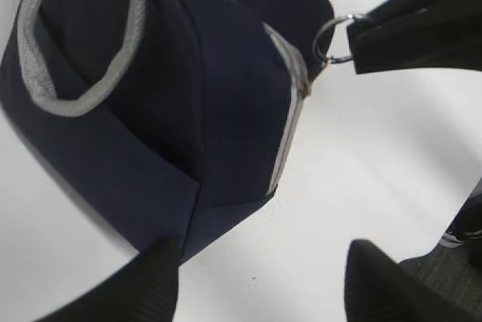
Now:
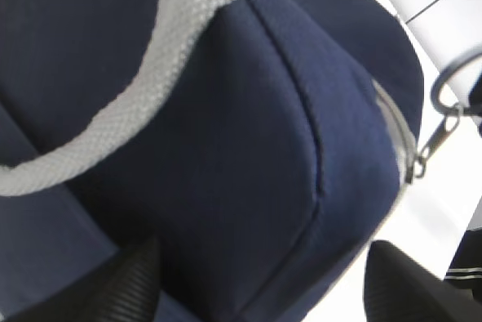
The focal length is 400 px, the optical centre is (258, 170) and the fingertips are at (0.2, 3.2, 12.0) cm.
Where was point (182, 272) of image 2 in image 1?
[179, 149]
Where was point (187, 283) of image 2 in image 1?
[183, 155]
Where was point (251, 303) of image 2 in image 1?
[206, 155]
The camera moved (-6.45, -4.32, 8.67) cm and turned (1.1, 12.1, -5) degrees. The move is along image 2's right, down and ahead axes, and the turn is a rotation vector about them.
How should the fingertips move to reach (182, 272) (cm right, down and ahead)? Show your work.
Match in image 1: (179, 149)
Lens distortion: small
With the camera's turn undone = (179, 149) rotated by (-1.1, -12.1, 5) degrees = (88, 144)
Shift in y = 144 - 272 = -128 px
Pixels from centre = 144 - 170 = -26 px
Depth = (focal length * move down - pixels from centre * move ahead) / shift = (400 * (-4.32) - (-26) * 8.67) / (-128) = (-1728 - (-225.42)) / (-128) = -1502.58 / (-128) = 11.7 cm
Right of the camera = (x - centre x) * depth / focal length = (182 - 258) * 11.7 / 400 = -2.2 cm
Down from the camera = (y - centre y) * depth / focal length = (272 - 170) * 11.7 / 400 = 3.0 cm
Offset = (right, down, depth) - fingertips = (-2.2, 3.0, 11.7) - (0.2, 3.2, 12.0) = (-2.4, -0.2, -0.3) cm
Would closing now pinch that exact spot? maybe
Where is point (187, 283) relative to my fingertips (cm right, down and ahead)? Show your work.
Match in image 1: (183, 155)
Lens distortion: small
With the camera's turn undone = (183, 155) rotated by (-1.1, -12.1, 5) degrees = (92, 151)
Shift in y = 151 - 283 = -132 px
Pixels from centre = 151 - 170 = -19 px
Depth = (focal length * move down - pixels from centre * move ahead) / shift = (400 * (-4.32) - (-19) * 8.67) / (-132) = (-1728 - (-164.73)) / (-132) = -1563.27 / (-132) = 11.8 cm
Right of the camera = (x - centre x) * depth / focal length = (187 - 258) * 11.8 / 400 = -2.1 cm
Down from the camera = (y - centre y) * depth / focal length = (283 - 170) * 11.8 / 400 = 3.3 cm
Offset = (right, down, depth) - fingertips = (-2.1, 3.3, 11.8) - (0.2, 3.2, 12.0) = (-2.3, 0.1, -0.2) cm
Would closing now pinch that exact spot? maybe
